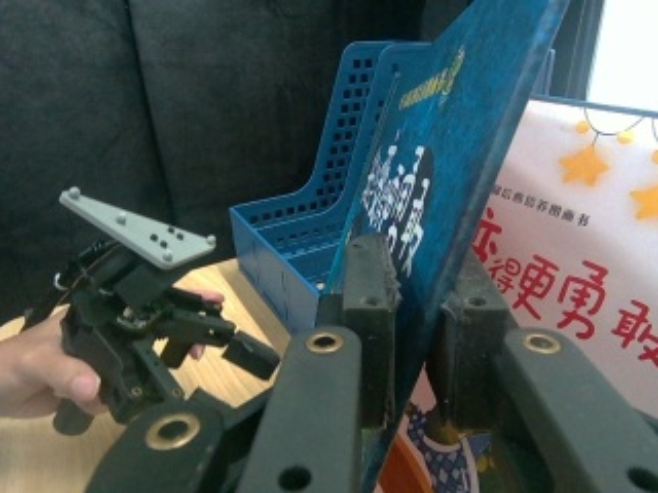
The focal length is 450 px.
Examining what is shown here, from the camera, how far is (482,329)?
0.073 metres

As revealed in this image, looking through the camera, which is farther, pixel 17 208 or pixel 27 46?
pixel 17 208

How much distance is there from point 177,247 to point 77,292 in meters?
0.071

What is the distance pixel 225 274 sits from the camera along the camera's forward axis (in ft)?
1.983

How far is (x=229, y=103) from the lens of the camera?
1247 mm

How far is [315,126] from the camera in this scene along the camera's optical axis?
4.544 feet

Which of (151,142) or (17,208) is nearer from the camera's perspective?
(17,208)

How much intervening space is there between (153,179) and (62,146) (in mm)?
212

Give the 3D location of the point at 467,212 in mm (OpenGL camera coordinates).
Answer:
(26, 6, -81)

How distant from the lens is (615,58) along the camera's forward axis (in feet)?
4.554

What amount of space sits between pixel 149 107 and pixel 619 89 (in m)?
1.461

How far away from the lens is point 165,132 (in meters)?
1.198

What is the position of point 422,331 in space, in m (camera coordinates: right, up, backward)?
(0.018, -0.016, -0.082)

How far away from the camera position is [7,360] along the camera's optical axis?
11.03 inches

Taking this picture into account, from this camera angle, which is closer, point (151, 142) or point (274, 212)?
point (274, 212)

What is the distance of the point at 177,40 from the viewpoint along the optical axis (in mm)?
1136

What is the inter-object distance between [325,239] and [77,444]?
0.320 m

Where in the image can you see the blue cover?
[426, 175]
